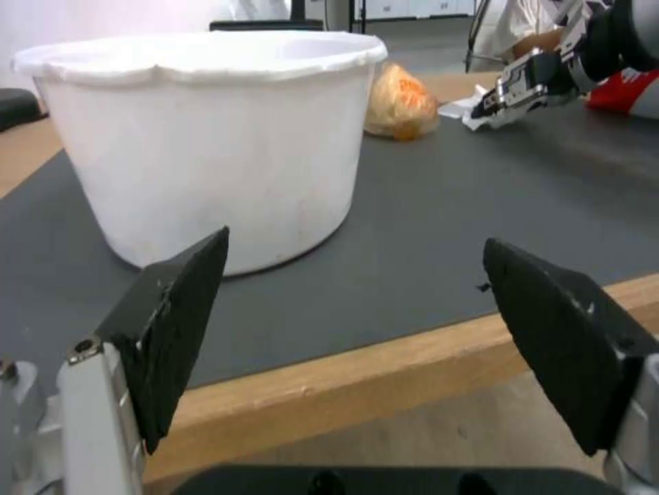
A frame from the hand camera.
Quick one: depth of the spot at pixel column 515, row 21 in cm? Digits only.
Answer:
194.2
Compute the depth of the white bowl at pixel column 206, row 138 in camera coordinates. (Unit: cm) Digits only.
Answer:
15.0
Which would the camera see as farther away: the spot at pixel column 139, row 425 or the spot at pixel column 515, row 315?
Answer:
spot at pixel column 515, row 315
Tell me the distance from the viewpoint to the spot at pixel column 394, row 51. (Unit: cm) Digits only.
Answer:
295.9
For this image, determine the depth of the spot at pixel column 53, row 449. (Unit: cm) Digits only.
Answer:
7.1
I'd like to know the distance between the white bowl at pixel column 206, row 138 and the spot at pixel column 394, row 51. (Unit: cm) Digits only.
Answer:
315.3
camera to the spot at pixel column 267, row 327 distance pls
(Unit: cm) Digits only.
Answer:
17.2
Report the depth value at the spot at pixel column 397, row 25. (Unit: cm) Digits only.
Answer:
289.8
